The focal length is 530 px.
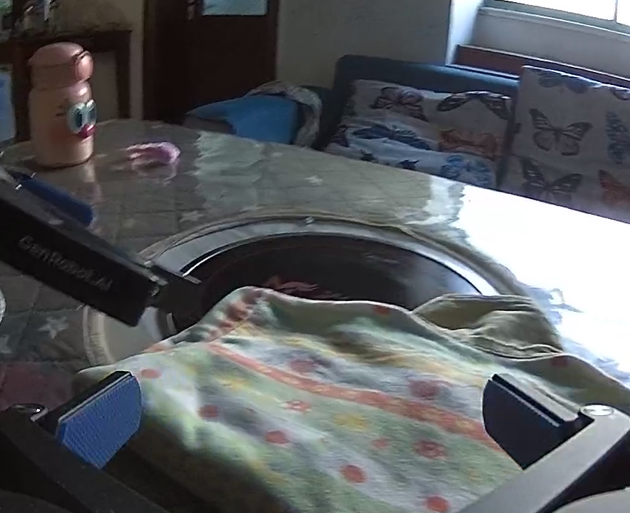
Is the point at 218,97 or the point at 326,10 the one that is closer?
the point at 326,10

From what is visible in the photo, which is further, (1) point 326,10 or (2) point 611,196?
(1) point 326,10

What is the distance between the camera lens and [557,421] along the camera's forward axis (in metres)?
0.095

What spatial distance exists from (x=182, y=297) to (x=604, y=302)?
33.1 cm

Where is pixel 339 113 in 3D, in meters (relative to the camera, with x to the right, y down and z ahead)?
(0.095, -0.546, 1.985)

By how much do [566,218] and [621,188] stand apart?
1.218 metres

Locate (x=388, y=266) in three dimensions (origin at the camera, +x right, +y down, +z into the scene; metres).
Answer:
(0.059, 0.008, 0.425)

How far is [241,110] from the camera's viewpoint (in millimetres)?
1627

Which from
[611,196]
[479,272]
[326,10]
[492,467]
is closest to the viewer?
[492,467]

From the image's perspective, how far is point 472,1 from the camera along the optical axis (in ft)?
7.196

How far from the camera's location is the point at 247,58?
8.411ft

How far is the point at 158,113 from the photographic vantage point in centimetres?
279.9

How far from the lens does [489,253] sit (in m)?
0.454

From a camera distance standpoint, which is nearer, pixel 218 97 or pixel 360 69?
pixel 360 69

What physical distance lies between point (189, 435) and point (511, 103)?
1802 millimetres

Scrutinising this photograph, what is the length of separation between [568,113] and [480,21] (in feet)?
3.297

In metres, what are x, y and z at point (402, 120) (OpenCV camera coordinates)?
(0.313, -0.484, 1.841)

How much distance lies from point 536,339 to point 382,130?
1.568 m

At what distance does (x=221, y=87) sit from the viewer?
2712mm

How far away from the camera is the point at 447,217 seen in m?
0.533

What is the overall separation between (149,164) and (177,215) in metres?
0.179

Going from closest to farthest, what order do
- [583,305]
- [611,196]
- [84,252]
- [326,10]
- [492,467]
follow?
[84,252] → [492,467] → [583,305] → [611,196] → [326,10]

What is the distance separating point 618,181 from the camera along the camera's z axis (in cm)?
153.0
